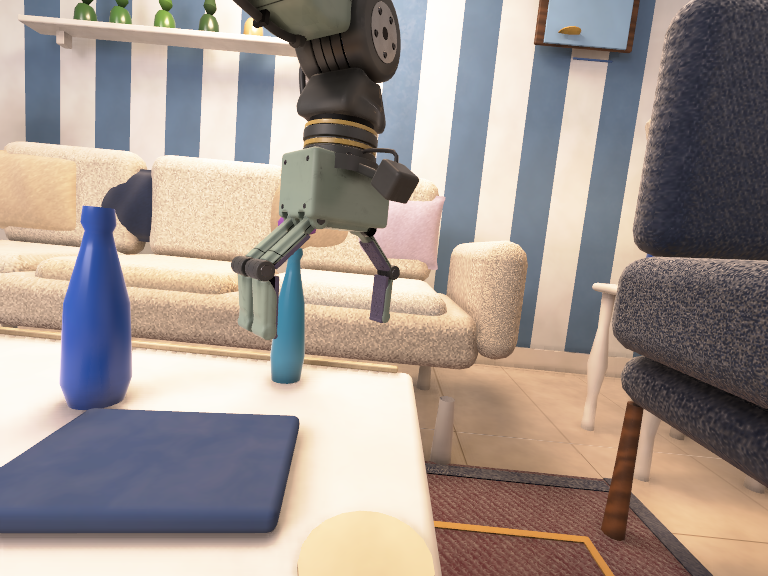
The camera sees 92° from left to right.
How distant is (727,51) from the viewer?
0.795 metres

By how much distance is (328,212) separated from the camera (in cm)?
29.2

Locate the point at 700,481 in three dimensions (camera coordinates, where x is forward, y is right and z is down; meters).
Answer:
(1.257, 1.071, 0.655)

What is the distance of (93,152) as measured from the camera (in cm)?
171.2

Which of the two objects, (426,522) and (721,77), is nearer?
(426,522)

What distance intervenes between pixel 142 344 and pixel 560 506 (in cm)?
112.4

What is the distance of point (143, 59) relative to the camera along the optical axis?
2.242m

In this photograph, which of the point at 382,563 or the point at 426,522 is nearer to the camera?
the point at 382,563

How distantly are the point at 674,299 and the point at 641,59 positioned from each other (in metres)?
2.252

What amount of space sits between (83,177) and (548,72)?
2.526 metres

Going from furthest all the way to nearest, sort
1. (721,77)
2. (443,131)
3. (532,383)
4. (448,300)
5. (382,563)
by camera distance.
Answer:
(443,131) > (532,383) > (448,300) > (721,77) > (382,563)

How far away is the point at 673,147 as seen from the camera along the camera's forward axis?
2.761 ft

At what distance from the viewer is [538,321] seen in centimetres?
236.2

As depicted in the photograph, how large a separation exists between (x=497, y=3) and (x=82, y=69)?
2517mm

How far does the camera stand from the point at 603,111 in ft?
7.272

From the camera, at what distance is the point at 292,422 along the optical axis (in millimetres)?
434

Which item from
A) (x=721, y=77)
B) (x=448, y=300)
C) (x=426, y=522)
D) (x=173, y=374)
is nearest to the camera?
(x=426, y=522)

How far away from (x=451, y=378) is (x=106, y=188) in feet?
6.361

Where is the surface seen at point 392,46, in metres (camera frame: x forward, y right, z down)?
(0.308, 0.007, -0.200)

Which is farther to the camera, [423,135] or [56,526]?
[423,135]

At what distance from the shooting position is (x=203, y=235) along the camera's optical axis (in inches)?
67.86

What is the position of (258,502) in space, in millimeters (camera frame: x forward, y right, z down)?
(299, -101, 172)

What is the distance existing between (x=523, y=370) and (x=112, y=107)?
301.4 centimetres
